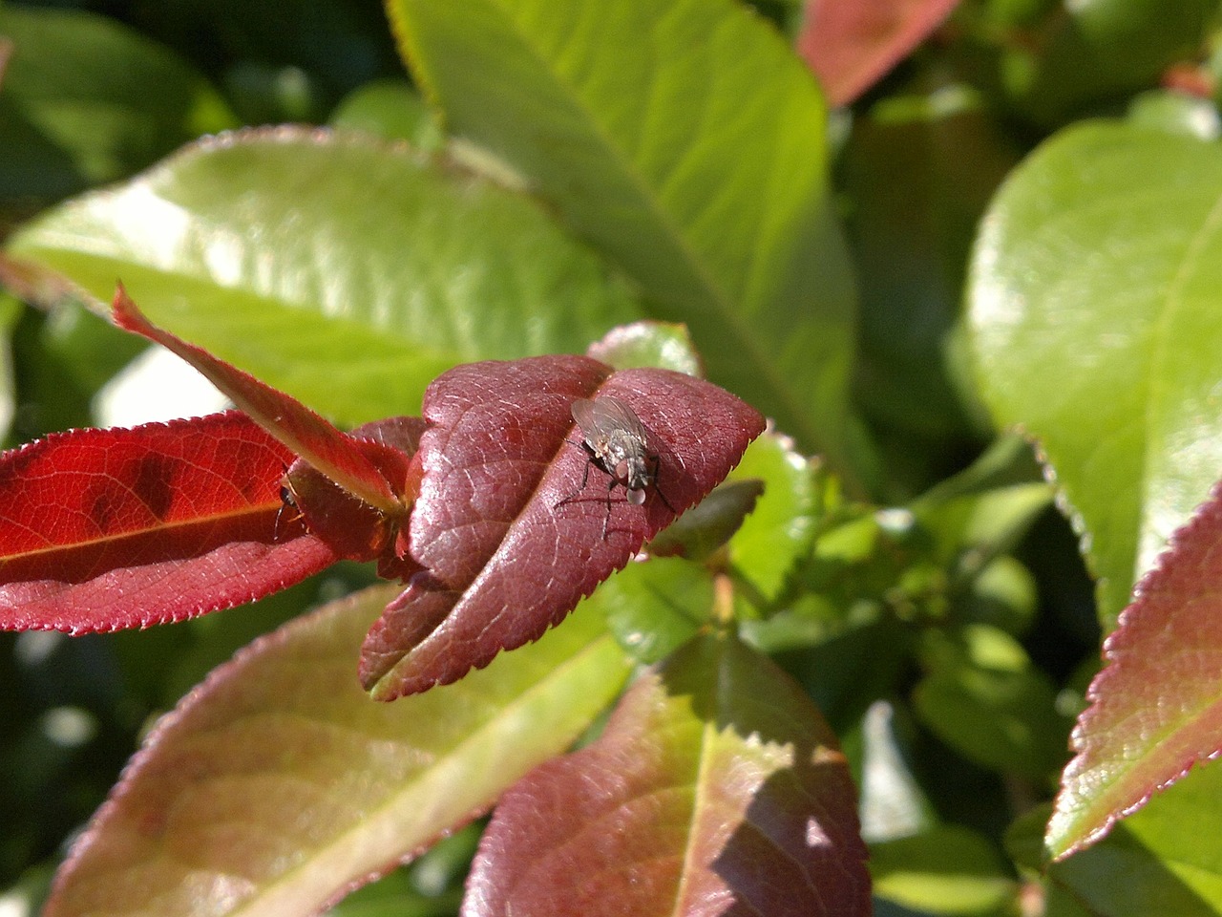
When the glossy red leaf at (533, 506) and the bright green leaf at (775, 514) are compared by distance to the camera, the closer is the glossy red leaf.
